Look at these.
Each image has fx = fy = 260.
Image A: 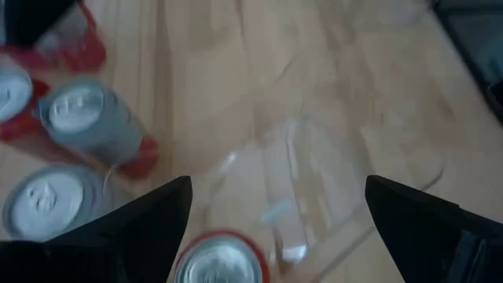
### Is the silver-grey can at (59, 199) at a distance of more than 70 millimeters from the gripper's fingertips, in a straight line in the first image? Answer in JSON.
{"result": true}

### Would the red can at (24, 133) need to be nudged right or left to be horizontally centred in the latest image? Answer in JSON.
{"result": "right"}

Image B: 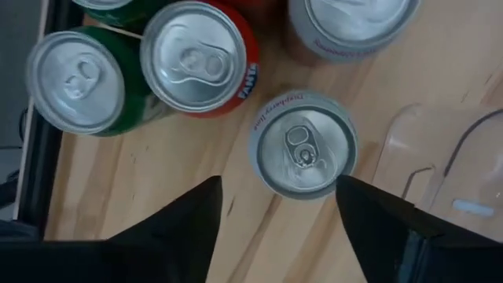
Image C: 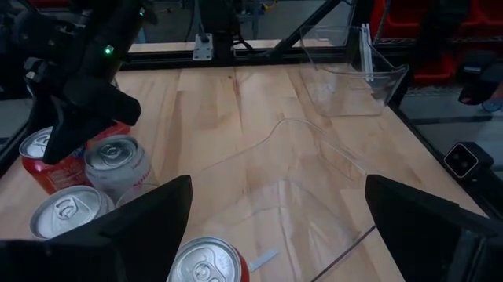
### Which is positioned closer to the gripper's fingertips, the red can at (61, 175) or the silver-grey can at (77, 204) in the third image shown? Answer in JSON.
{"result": "silver-grey can"}

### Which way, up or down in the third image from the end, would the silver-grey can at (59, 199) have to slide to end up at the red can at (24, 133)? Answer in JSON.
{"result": "up"}

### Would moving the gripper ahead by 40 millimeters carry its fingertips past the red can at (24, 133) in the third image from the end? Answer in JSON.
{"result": false}

